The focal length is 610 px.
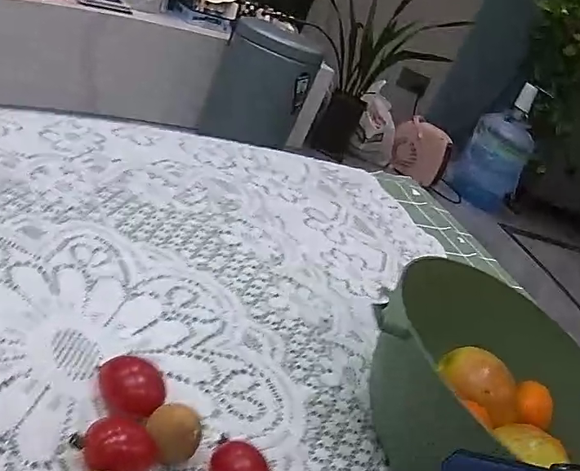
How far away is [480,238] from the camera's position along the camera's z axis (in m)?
2.190

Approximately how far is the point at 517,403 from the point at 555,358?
0.078 meters

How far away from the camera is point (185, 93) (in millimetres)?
1715

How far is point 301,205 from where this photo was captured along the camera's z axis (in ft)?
1.913

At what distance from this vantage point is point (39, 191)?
1.355 ft

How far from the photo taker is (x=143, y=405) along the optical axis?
264 mm

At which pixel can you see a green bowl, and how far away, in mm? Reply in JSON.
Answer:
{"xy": [473, 321], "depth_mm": 424}

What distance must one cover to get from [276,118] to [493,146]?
118.9cm

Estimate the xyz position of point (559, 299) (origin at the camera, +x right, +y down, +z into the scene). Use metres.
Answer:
(1.015, 0.184, 2.123)

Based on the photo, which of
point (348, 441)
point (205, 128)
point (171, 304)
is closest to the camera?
point (348, 441)

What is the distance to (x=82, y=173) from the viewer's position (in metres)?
0.463

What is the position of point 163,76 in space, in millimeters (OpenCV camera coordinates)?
(-332, -455, 1655)

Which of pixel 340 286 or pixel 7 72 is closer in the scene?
pixel 340 286

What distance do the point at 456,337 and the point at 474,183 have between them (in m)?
2.206

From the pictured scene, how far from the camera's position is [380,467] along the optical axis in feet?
1.067

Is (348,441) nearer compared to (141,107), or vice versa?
(348,441)

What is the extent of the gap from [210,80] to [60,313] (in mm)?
1504

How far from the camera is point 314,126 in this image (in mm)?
2105
